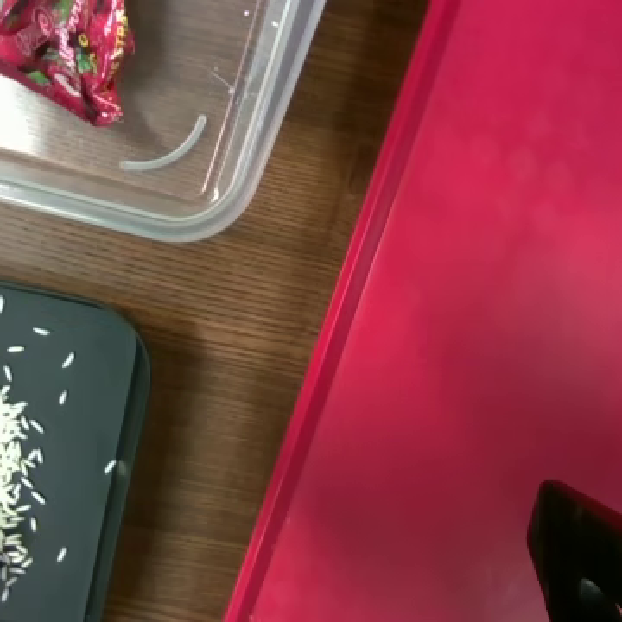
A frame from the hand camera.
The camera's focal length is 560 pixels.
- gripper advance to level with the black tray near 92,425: 11.8 centimeters.
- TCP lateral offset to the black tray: 7.1 centimeters left.
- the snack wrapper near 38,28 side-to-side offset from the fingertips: 7.2 centimeters left.
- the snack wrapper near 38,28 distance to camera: 18.0 centimeters.
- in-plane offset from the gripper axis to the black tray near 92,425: 7.1 centimeters left, then 7.3 centimeters down.
